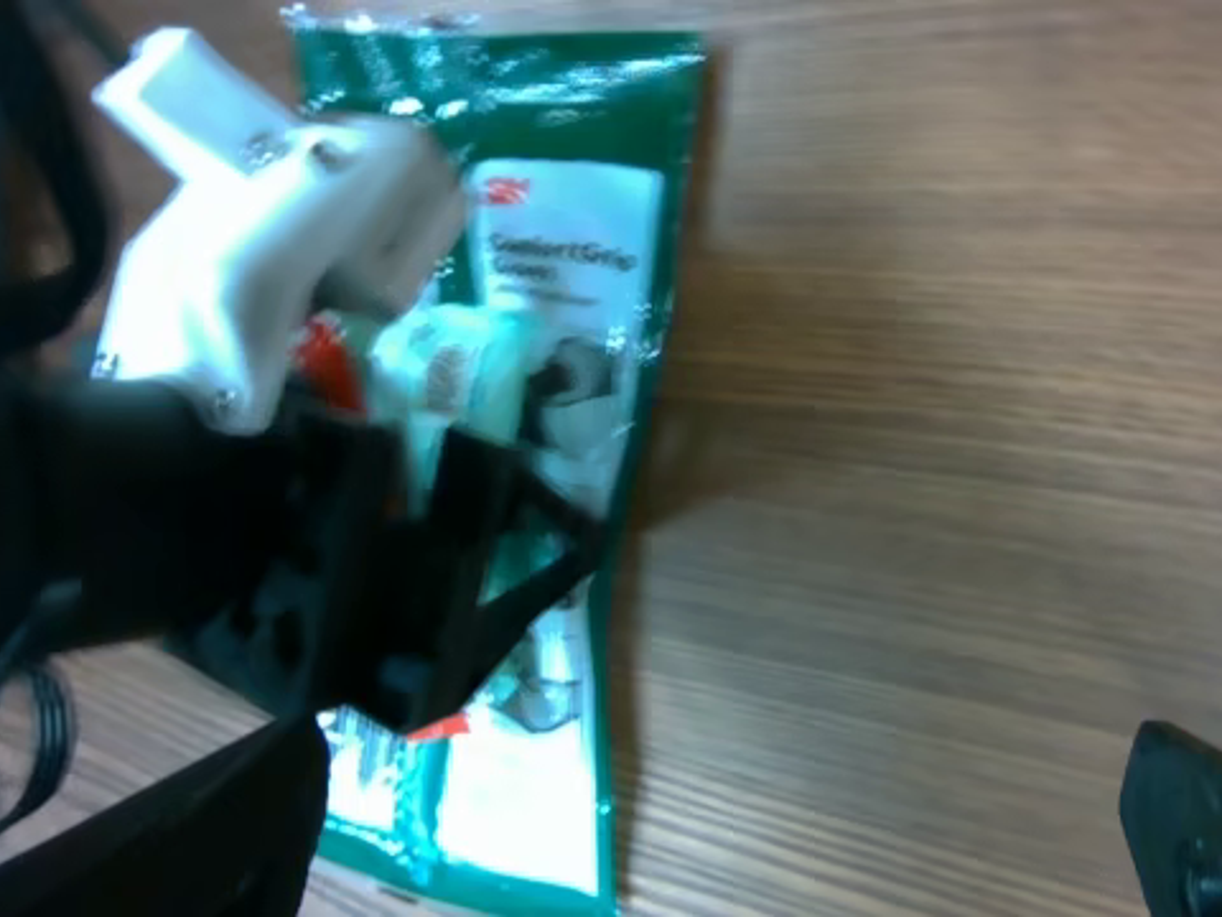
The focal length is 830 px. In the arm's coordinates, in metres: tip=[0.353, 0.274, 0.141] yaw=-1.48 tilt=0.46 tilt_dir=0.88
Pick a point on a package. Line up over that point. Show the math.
Package: at (469, 816)
Going straight down, the gripper lands at: (902, 525)
Gap right in the picture ≈ -0.156 m
Gap up in the picture ≈ -0.121 m
Picture right, in the arm's axes = (cos(yaw), sin(yaw)) = (cos(-1.48), sin(-1.48)) = (0.091, -0.996)
Picture up, in the arm's axes = (-sin(yaw), cos(yaw)) = (0.996, 0.091)
Move = gap right × picture right + gap up × picture up = -0.156 × (0.091, -0.996) + (-0.121) × (0.996, 0.091) = (-0.135, 0.144) m
Target = tip + move = (0.353, 0.274) + (-0.135, 0.144) = (0.218, 0.418) m
Distance to move = √((-0.135)² + 0.144²) = 0.197 m
Lined up before the move (within 0.02 m)? 0.197 ≥ 0.02, so no
